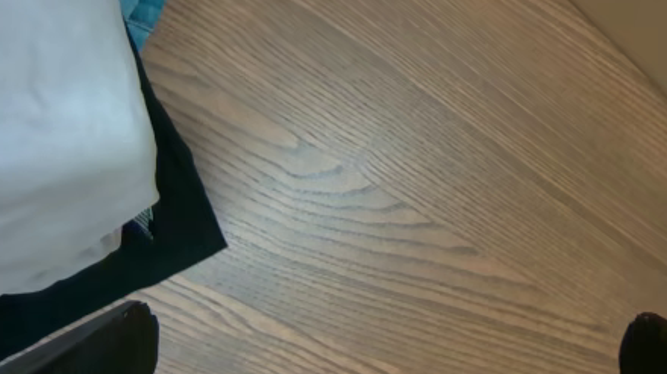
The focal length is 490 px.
the black garment located at <18, 318> left/right from fingers (mm): left 202
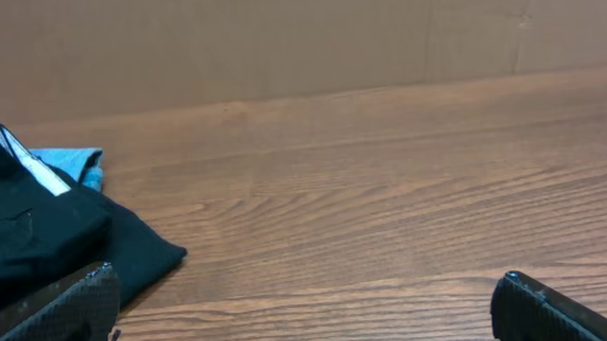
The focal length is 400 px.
the black garment located at <10, 234> left/right from fingers (mm): left 205
